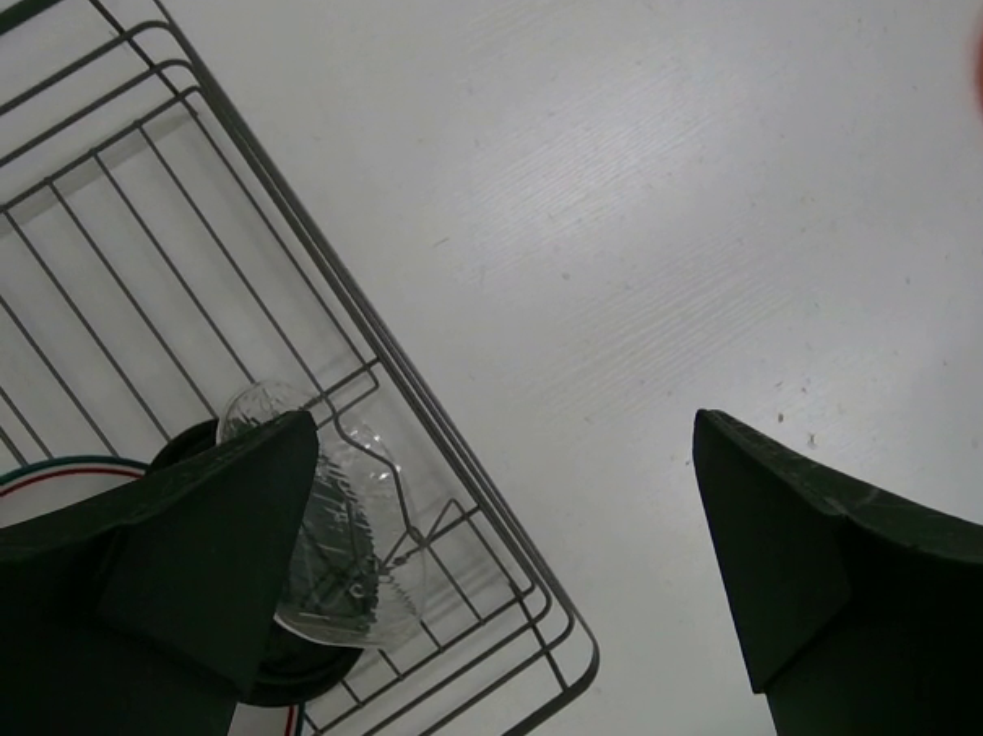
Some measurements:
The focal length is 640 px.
<question>Could you estimate how far the rack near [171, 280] is from the camera?</question>
<answer>Around 38.7 cm.</answer>
<question>I need the distance between the fingertips and the white plate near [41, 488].</question>
<answer>Around 26.8 cm.</answer>
<question>Must the end effector translate rightward to align with the rack?</question>
<answer>No.</answer>
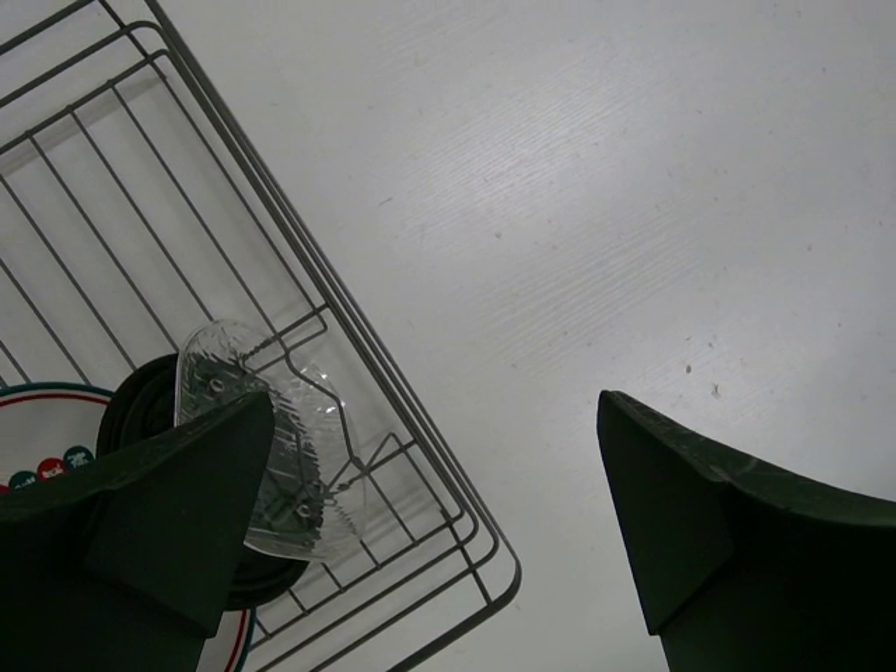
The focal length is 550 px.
<question>Could you estimate how far the rack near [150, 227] is from the camera?</question>
<answer>Around 36.6 cm.</answer>
<question>I need the distance between the fingertips and the white plate near [48, 419].</question>
<answer>Around 26.0 cm.</answer>
<question>Must the end effector translate rightward to align with the rack?</question>
<answer>No.</answer>
